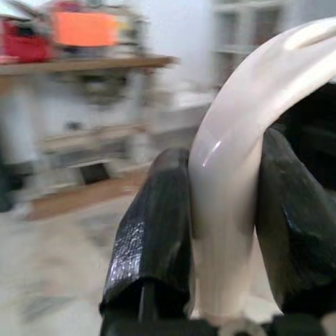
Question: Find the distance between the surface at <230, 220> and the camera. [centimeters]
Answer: 7.6 cm

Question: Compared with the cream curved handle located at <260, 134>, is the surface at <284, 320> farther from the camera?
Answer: Yes

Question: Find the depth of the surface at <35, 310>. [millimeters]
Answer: 923 mm

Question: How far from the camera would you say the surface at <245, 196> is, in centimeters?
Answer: 7.2 cm

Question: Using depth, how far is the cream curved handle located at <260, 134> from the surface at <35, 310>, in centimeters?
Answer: 106.1 cm

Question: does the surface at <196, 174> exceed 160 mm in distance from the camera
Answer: No

